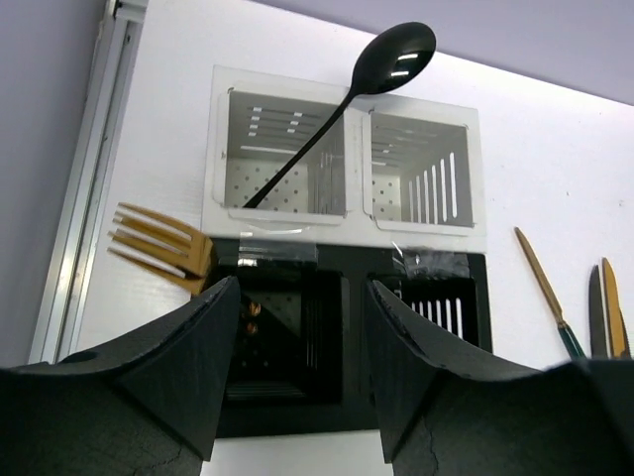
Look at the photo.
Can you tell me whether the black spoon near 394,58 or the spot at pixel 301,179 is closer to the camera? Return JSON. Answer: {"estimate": "black spoon near 394,58"}
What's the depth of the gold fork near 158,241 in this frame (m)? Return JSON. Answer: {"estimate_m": 0.190}
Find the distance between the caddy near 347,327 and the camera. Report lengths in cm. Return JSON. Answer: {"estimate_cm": 22.6}
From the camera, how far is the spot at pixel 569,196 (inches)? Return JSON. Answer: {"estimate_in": 18.0}
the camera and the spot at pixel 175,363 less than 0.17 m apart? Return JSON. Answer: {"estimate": true}
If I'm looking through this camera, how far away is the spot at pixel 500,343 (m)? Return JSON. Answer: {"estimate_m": 0.397}
